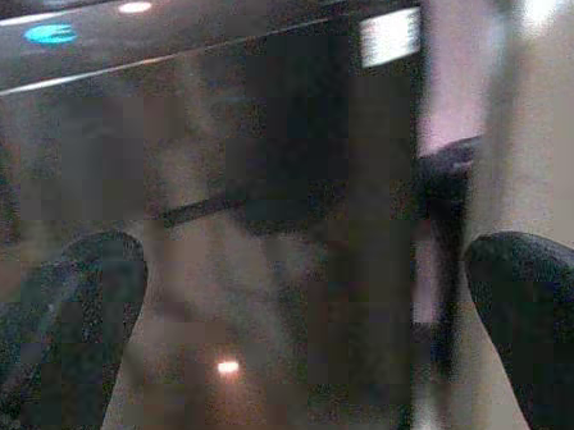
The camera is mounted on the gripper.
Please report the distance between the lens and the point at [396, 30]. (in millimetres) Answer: 490 mm, roughly.
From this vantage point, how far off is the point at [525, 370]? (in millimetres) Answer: Somewhere near 87 mm.
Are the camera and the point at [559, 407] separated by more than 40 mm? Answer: yes
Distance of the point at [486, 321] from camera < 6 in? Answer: yes
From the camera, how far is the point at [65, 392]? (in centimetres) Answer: Approximately 7.0 cm.
